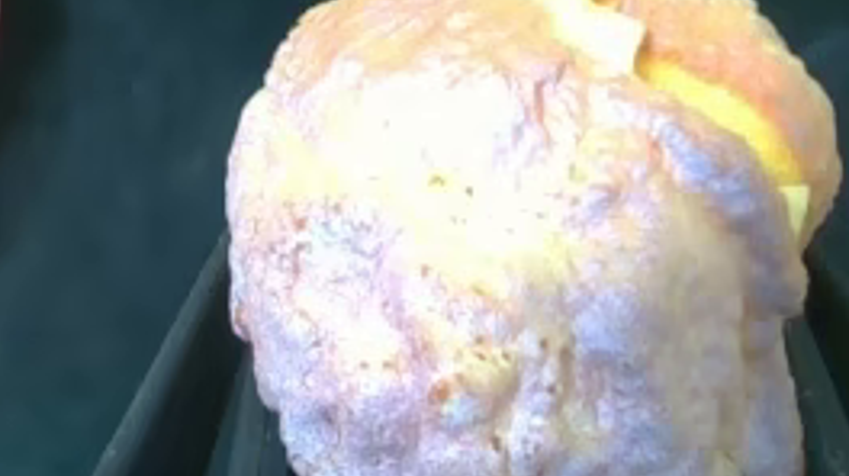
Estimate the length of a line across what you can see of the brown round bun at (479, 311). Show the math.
Real span ≈ 4.8 cm
Edge pixels: (233, 311), (795, 311)
Span in the image = 795 − 233 = 562 px
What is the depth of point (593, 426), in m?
0.080
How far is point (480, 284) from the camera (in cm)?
7.9
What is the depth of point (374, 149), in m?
0.084
